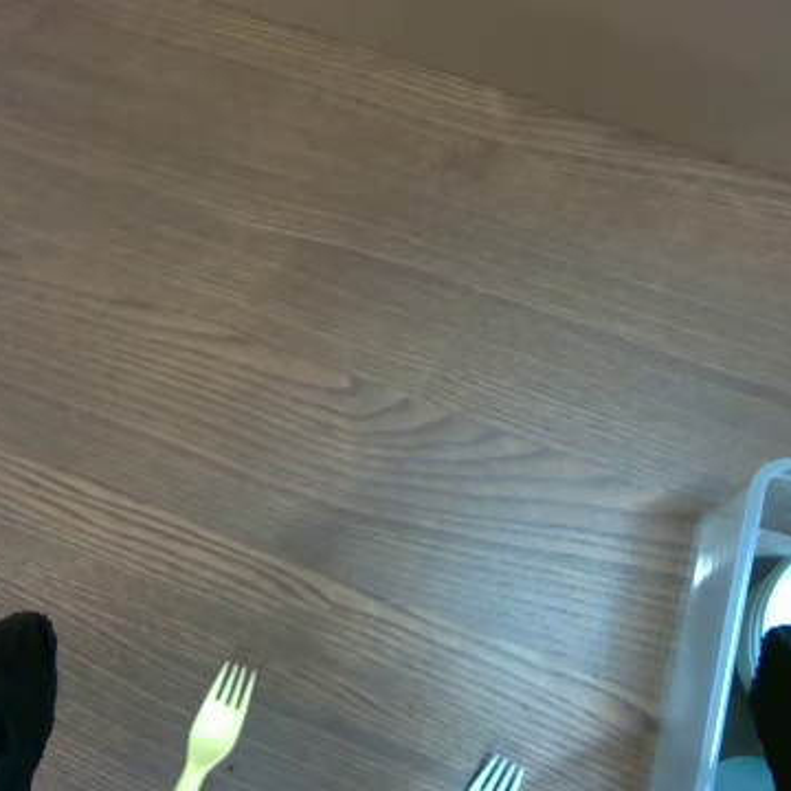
The remaining forward travel before the fingers are even with the fork located at 220,717 is 21 cm.
With respect to the gripper tips, the lateral displacement of the fork located at 220,717 is 11 cm left.
